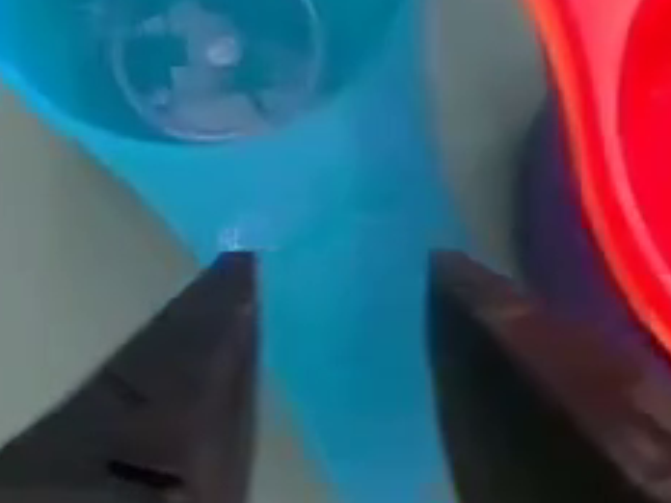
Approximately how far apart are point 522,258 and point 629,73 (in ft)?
0.170

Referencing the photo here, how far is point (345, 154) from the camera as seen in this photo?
13.8 centimetres

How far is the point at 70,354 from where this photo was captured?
170mm

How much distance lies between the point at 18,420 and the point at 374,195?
7.8 cm

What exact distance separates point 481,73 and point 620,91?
0.209ft

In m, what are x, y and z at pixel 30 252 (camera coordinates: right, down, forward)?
(-0.057, 0.000, 0.173)

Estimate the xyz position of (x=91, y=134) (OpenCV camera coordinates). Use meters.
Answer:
(-0.037, -0.018, 0.137)

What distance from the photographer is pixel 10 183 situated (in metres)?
0.176

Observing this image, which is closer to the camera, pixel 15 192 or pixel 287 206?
pixel 287 206

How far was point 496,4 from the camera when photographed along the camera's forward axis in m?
0.185

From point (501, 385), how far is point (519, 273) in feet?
0.305

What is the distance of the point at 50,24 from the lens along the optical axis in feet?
0.520

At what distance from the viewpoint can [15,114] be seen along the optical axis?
0.179 m

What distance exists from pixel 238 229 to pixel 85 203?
0.051 meters

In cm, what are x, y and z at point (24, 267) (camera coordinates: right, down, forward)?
(-5.8, 0.3, 17.3)

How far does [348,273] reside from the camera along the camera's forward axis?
0.457ft

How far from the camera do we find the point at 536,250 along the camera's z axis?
16.9 centimetres

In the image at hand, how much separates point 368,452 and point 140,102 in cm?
7.6

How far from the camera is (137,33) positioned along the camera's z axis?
0.566 ft
